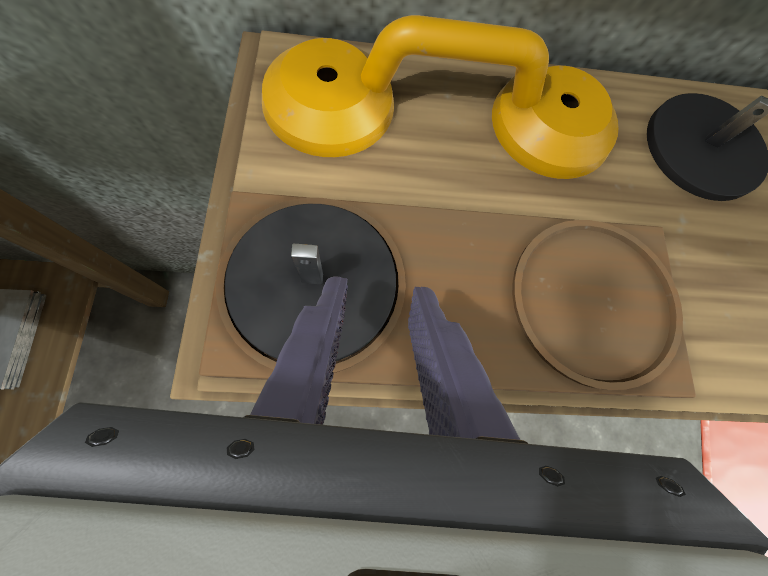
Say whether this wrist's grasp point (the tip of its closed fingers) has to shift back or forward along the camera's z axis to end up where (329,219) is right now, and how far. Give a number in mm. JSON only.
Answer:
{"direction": "forward", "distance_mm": 58}

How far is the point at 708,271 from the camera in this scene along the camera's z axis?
32.1cm

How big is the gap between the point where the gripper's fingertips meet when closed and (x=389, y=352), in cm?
5.8

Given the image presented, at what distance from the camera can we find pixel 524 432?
1075mm

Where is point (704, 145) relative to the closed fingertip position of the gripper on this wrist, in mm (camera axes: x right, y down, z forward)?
(304, -142, 140)

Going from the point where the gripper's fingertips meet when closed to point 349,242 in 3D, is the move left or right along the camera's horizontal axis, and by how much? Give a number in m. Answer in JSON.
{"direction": "left", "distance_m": 0.021}

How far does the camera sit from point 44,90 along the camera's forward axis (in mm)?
452

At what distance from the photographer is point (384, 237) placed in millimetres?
273

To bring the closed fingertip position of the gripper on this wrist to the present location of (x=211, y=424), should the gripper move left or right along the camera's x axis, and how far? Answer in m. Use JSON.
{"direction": "left", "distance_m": 0.030}

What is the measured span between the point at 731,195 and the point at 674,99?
0.355 ft

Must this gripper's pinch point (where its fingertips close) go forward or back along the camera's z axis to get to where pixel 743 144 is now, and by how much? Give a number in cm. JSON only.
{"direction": "forward", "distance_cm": 14.5}

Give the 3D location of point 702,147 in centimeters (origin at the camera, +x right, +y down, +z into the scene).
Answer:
(29.8, -13.2, 34.7)

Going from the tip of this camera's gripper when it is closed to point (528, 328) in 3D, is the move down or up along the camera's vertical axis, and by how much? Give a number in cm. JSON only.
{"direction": "down", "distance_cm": 2.1}

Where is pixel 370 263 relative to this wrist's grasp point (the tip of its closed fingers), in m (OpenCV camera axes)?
(-0.006, -0.025, 0.051)

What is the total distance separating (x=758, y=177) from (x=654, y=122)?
0.106 metres

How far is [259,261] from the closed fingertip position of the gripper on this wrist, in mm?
96

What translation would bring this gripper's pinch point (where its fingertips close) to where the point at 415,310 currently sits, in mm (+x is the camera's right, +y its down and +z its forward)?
(19, 4, -21)

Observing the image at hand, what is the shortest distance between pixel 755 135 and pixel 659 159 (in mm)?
107

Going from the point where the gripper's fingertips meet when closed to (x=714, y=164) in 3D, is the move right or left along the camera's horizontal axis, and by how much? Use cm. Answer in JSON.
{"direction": "right", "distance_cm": 30.8}

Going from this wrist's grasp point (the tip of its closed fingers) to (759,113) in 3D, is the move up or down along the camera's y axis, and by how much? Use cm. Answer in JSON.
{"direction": "up", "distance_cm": 15.4}
